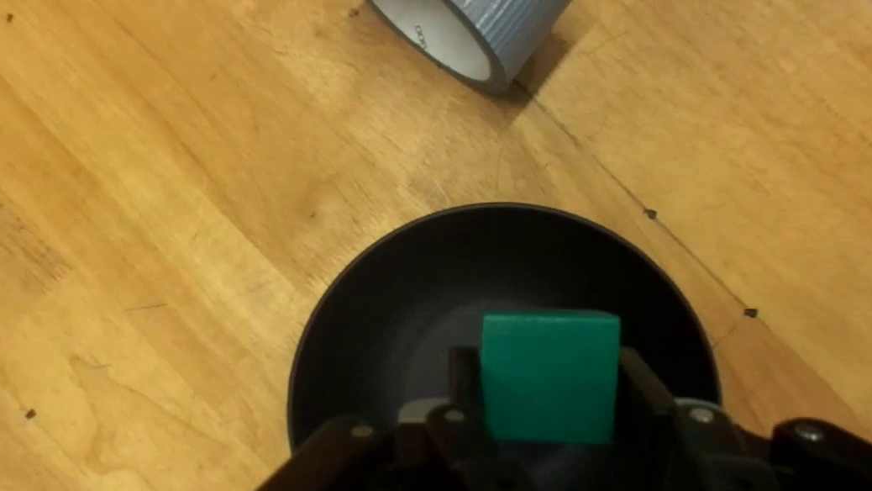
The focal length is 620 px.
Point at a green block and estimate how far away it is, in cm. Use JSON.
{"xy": [551, 350], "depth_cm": 15.2}
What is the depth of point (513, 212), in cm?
24.5
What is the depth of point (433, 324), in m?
0.302
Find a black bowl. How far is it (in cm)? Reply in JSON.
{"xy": [487, 257], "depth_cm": 28.2}
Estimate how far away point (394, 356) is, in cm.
30.1
